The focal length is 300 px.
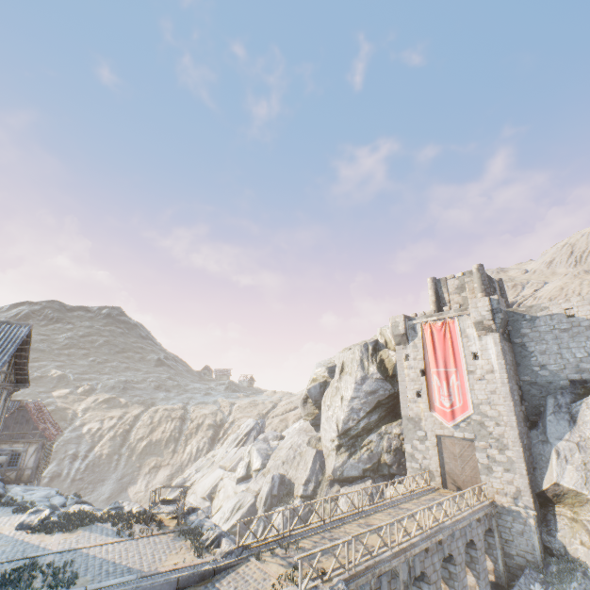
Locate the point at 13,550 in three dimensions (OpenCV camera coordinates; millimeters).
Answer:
(-12603, 11478, 13391)

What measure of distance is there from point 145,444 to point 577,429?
5911cm

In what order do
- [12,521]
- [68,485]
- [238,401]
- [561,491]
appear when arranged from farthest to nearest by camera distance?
[238,401]
[68,485]
[561,491]
[12,521]

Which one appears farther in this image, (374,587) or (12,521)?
(12,521)

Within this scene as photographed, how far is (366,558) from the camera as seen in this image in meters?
12.7

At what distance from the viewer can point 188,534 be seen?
598 inches

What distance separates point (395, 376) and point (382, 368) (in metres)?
1.69

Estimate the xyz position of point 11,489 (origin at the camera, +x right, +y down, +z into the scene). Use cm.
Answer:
(-2010, 1384, 2123)

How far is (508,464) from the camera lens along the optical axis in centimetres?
2143

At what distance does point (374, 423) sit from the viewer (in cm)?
3092

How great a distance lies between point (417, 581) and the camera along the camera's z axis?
15627 millimetres

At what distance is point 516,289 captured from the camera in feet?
240

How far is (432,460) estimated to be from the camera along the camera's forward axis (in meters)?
25.2

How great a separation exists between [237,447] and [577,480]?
4015cm

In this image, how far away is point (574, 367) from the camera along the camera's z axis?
22.2 meters

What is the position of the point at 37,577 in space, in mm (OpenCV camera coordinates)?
(-9844, 10792, 11420)

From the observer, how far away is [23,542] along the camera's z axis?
558 inches

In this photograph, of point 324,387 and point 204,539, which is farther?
point 324,387

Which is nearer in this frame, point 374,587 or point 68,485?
point 374,587

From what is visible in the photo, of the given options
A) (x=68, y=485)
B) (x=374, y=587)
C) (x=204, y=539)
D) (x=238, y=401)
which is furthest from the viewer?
(x=238, y=401)

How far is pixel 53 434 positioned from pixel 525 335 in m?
41.0

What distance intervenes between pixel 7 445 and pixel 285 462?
2710cm

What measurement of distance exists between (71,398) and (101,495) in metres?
33.4
